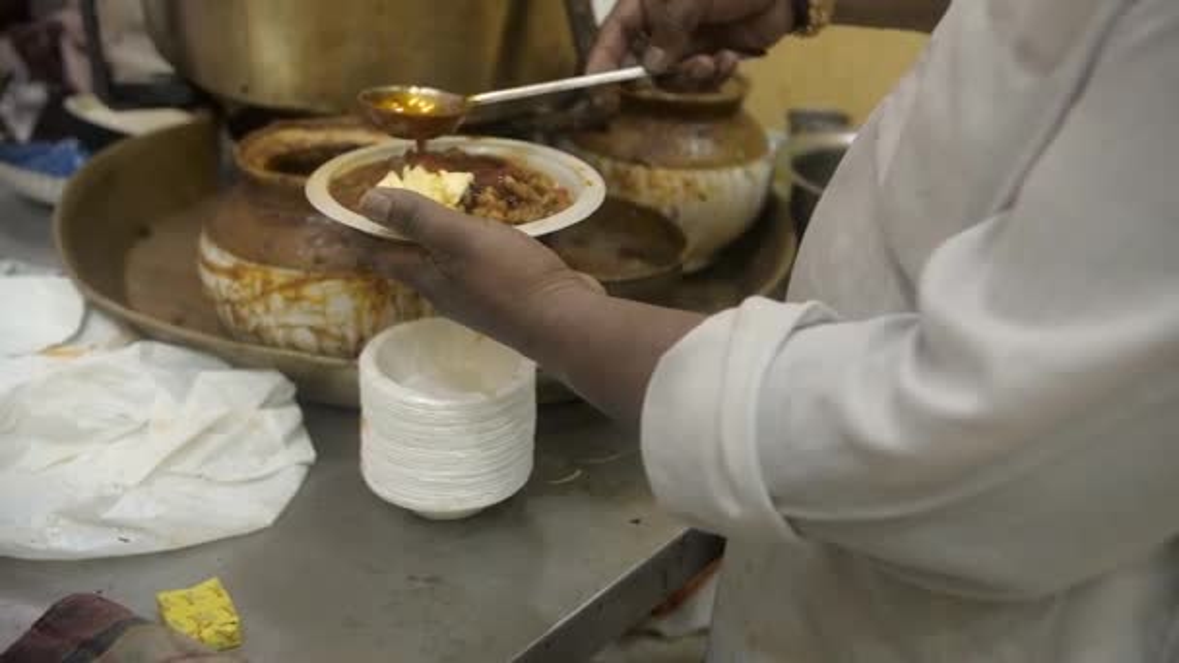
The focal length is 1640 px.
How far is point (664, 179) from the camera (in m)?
1.281
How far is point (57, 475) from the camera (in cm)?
96.3
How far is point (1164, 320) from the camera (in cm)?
69.0
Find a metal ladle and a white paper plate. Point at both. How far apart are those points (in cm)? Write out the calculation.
Metal ladle: at (454, 107), depth ≈ 108.2 cm
White paper plate: at (470, 144), depth ≈ 111.3 cm
Offset in the image plane ≈ 2.2 cm
Depth offset = 111.3 − 108.2 = 3.1 cm
Straight-line distance = √(offset in the image plane² + depth offset²) = √(2.2² + 3.1²) = 3.8 cm
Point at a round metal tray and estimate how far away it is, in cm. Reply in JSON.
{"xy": [171, 212], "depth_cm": 136.9}
